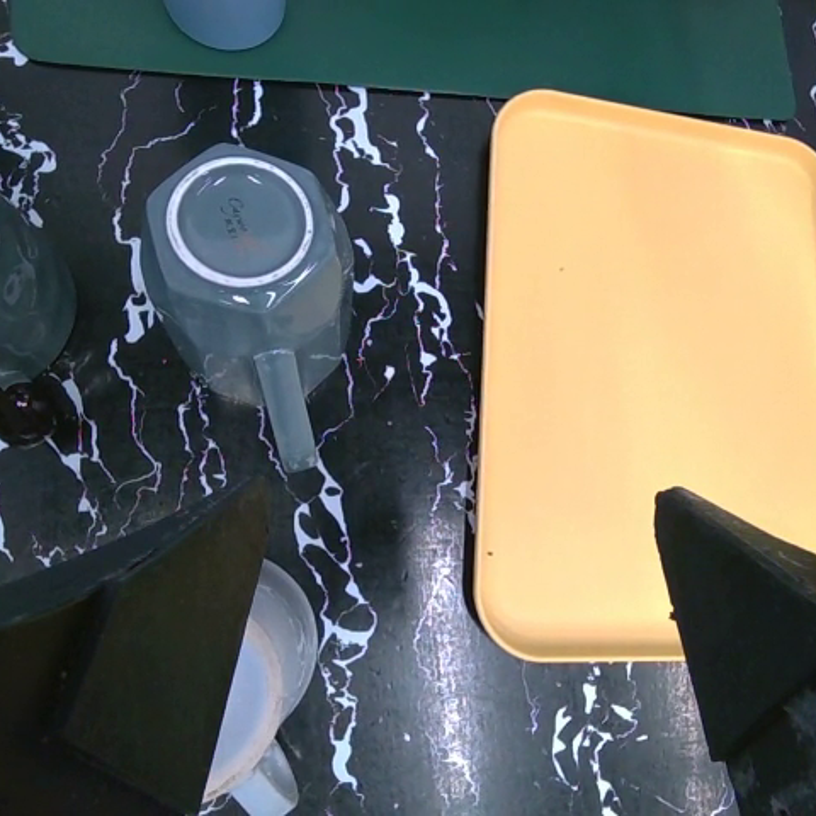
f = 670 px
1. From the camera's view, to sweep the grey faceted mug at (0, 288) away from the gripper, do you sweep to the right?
No.
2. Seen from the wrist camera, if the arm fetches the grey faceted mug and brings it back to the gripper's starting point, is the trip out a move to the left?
Yes.
